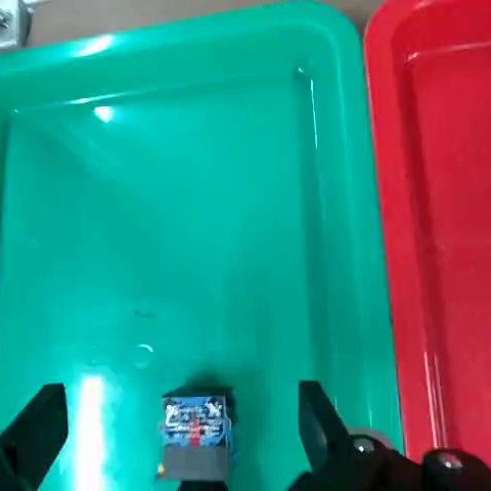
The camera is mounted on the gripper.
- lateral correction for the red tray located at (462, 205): right
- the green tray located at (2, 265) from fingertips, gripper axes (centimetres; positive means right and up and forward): [-12.8, 3.0, 11.0]
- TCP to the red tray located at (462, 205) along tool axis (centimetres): 6.3
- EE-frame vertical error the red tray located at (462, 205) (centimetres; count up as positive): 7.0
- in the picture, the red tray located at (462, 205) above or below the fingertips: above
